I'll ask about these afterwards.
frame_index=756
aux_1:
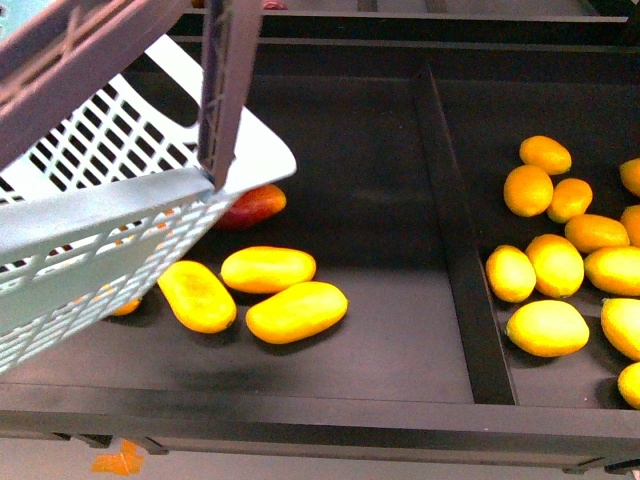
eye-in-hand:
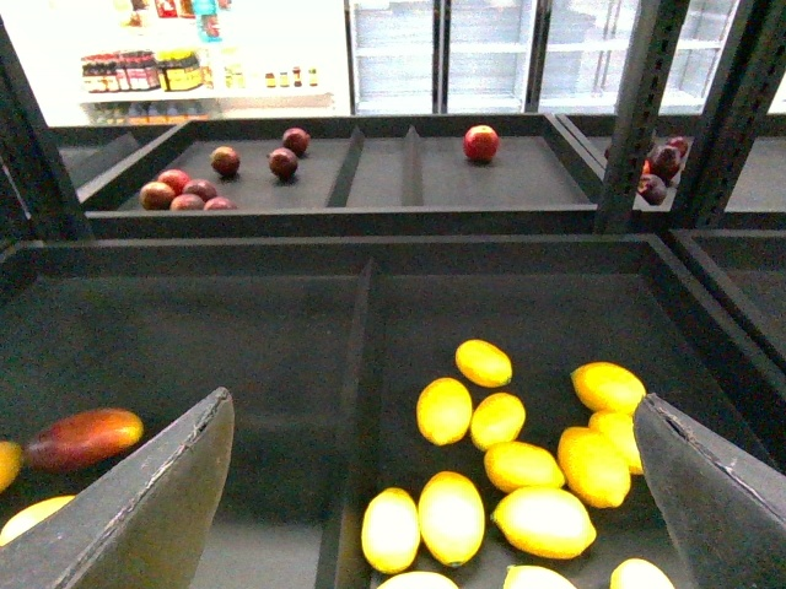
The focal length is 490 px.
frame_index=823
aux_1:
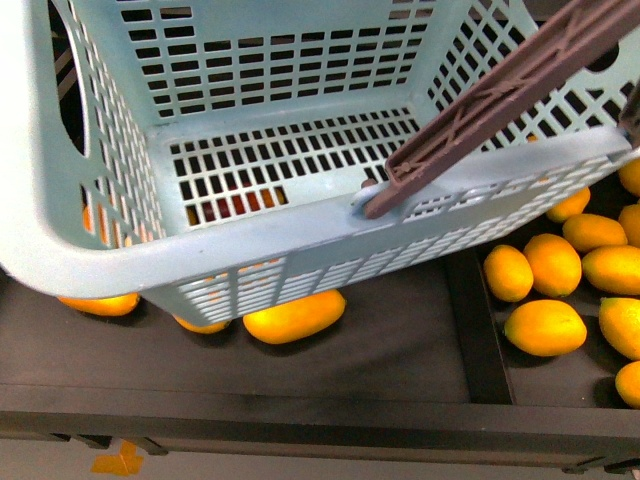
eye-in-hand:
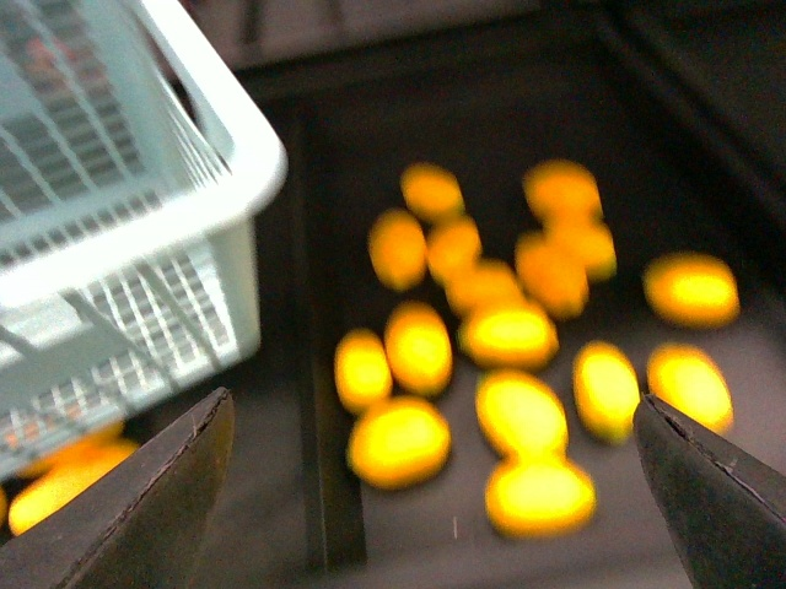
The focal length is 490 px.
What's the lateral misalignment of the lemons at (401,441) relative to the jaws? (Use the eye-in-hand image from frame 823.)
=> That's 0.1 inches left.
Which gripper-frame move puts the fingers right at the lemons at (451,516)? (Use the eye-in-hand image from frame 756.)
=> 1.9 inches right, 13.8 inches down and 9.0 inches forward in the hand's frame.
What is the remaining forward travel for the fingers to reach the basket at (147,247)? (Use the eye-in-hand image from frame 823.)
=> About 3.3 inches, forward only.
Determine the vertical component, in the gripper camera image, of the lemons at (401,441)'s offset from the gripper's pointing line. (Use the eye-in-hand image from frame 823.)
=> Around 9.8 inches down, I think.
